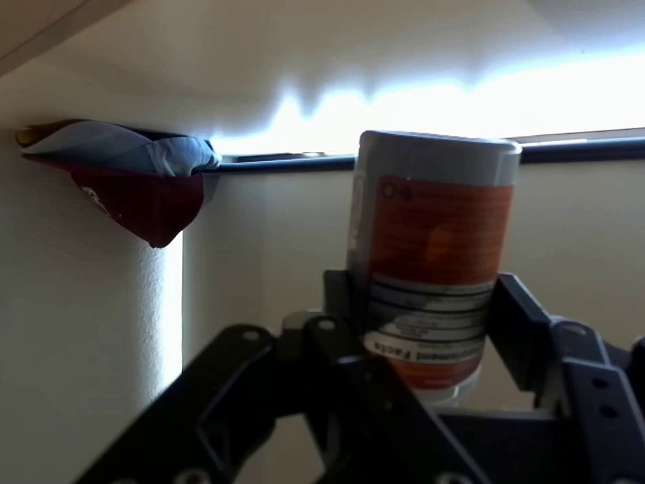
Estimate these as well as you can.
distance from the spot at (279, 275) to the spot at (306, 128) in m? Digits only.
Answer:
0.250
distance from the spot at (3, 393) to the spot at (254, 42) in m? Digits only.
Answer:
0.720
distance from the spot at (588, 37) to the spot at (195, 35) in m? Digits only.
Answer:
0.234
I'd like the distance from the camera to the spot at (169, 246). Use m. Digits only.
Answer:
0.916
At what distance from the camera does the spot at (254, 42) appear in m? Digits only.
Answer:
0.320
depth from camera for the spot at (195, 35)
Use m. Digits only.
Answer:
0.311
